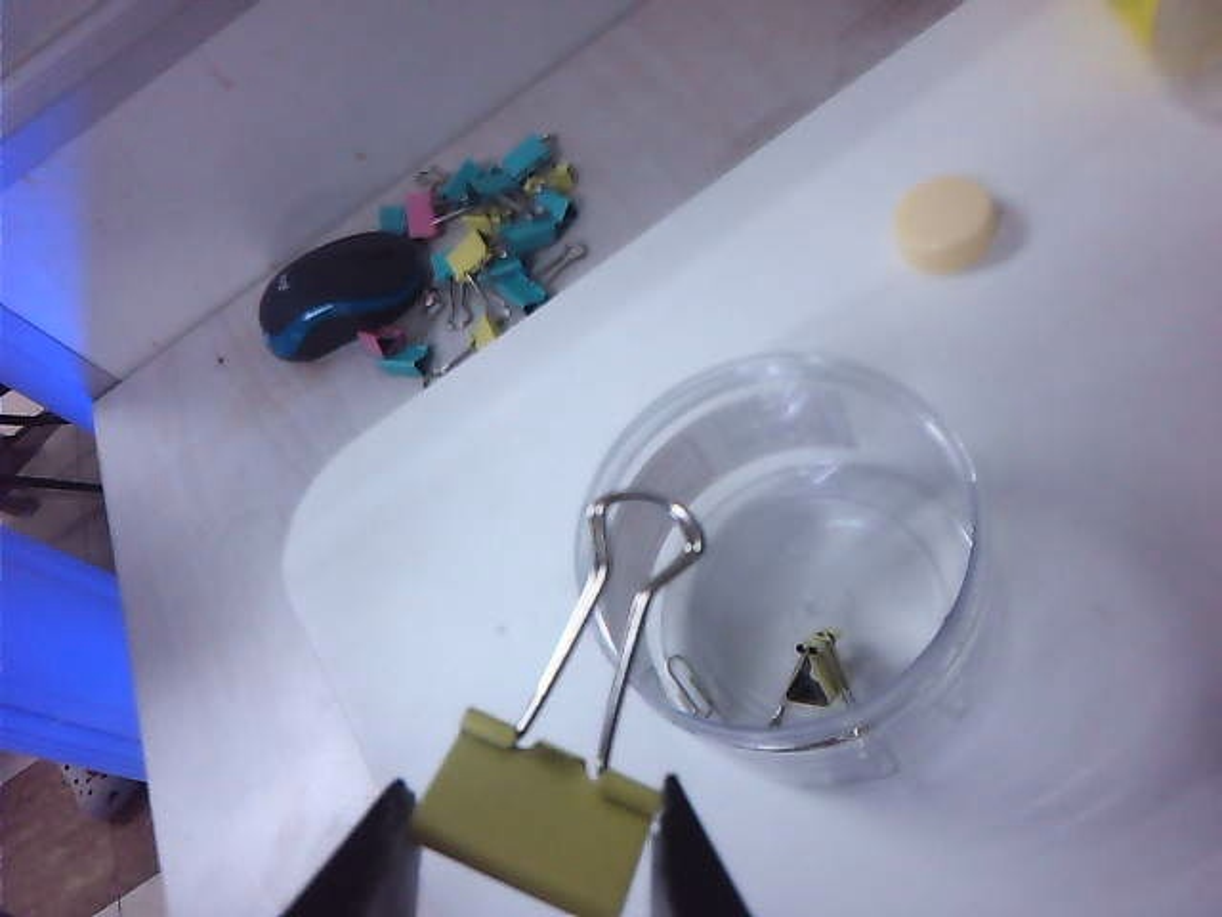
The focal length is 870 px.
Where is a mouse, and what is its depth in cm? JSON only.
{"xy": [354, 285], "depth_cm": 46.5}
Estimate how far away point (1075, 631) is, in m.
0.23
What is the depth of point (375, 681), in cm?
30.8
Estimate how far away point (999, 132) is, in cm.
31.8
